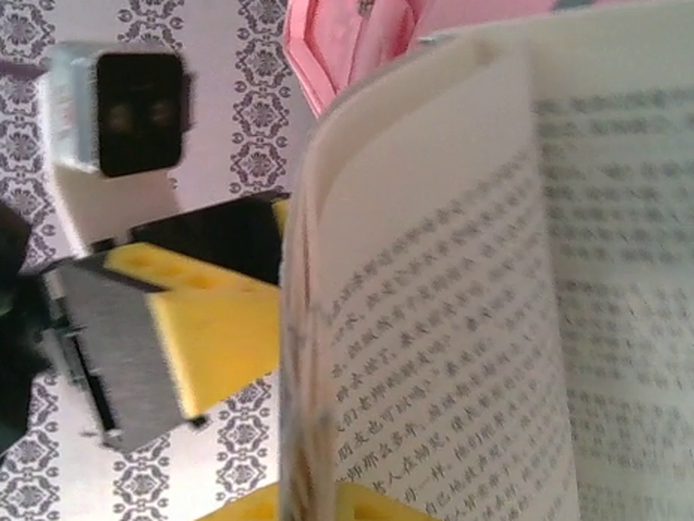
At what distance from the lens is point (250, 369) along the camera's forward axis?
0.15m

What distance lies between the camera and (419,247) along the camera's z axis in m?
0.11

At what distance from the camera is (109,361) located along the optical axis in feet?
0.52

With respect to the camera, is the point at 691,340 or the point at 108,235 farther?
the point at 108,235

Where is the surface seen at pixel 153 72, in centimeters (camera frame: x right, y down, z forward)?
(-6.7, -6.5, 20.2)

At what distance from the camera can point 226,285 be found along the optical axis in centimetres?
15.7

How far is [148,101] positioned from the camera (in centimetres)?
20.4

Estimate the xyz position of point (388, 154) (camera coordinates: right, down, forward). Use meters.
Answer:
(0.007, -0.018, 0.101)

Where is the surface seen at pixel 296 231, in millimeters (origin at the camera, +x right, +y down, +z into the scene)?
(-7, -4, 77)

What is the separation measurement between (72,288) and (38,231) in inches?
21.76

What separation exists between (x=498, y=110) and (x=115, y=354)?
115mm

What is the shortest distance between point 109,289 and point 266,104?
60.7 cm

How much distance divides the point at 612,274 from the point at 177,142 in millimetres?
156

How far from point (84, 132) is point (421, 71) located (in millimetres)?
128

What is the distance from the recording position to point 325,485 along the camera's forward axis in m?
0.07

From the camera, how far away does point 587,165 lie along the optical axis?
0.14m

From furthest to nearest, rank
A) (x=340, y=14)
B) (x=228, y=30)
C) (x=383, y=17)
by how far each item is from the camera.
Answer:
1. (x=228, y=30)
2. (x=340, y=14)
3. (x=383, y=17)

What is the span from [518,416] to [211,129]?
2.083 feet

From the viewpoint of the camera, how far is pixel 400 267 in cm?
10.7

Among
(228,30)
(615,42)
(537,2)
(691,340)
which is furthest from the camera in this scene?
(228,30)

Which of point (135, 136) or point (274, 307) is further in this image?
point (135, 136)

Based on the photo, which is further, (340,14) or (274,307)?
(340,14)

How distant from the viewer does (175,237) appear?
0.712ft
